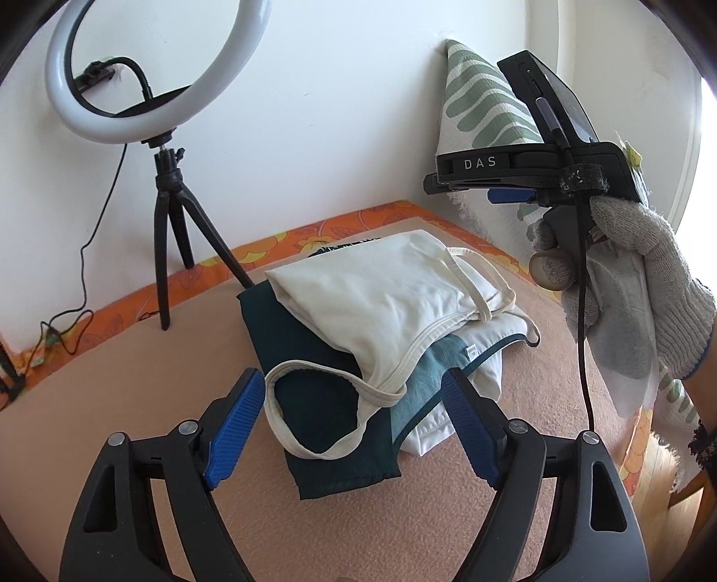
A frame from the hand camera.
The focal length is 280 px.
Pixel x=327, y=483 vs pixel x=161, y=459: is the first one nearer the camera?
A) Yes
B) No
B
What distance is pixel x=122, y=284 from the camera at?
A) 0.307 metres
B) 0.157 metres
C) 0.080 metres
A
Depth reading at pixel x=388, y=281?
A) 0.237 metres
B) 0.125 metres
A
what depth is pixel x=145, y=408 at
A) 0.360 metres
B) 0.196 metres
B
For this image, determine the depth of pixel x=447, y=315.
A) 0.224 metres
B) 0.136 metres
A
